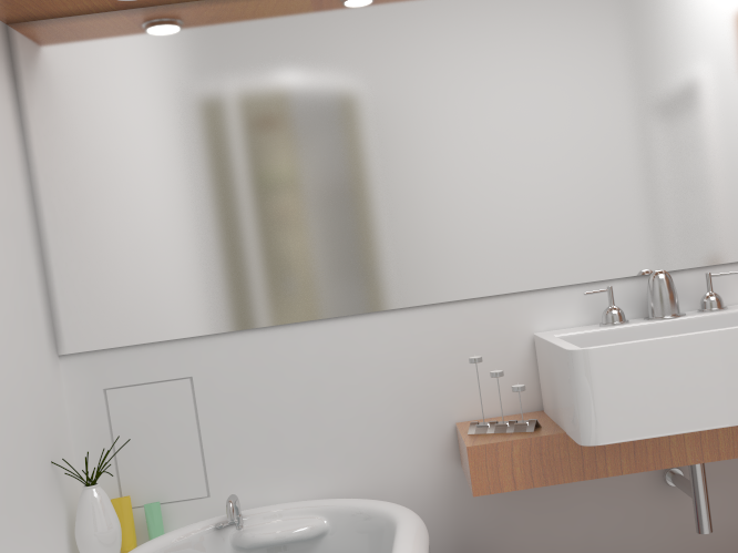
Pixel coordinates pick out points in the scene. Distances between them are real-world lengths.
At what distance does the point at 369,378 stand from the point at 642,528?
0.87 meters

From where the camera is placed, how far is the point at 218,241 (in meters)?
2.68

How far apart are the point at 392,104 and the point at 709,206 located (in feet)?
3.00

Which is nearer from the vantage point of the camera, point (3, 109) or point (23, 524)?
point (23, 524)

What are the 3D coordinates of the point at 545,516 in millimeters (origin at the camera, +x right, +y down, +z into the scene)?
(491, 668, 2686)

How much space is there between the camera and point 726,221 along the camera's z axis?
266 centimetres

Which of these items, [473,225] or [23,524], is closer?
[23,524]

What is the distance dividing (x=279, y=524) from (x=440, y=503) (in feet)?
1.48

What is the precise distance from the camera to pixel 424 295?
268 centimetres

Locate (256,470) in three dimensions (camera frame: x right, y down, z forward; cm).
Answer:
(-31, 53, 270)

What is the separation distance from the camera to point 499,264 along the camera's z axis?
267 centimetres

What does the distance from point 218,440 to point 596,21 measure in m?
1.53

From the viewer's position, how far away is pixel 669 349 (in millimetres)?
2127

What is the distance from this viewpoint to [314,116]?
2.67m

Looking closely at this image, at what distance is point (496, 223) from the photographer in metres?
2.67

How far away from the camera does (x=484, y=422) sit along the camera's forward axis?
2498mm

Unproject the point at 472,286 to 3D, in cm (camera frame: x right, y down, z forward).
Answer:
(28, 3, 267)

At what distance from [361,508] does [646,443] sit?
73cm

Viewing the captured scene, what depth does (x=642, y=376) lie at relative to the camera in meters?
2.13

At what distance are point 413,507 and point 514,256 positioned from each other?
2.44ft

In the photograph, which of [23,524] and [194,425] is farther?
[194,425]
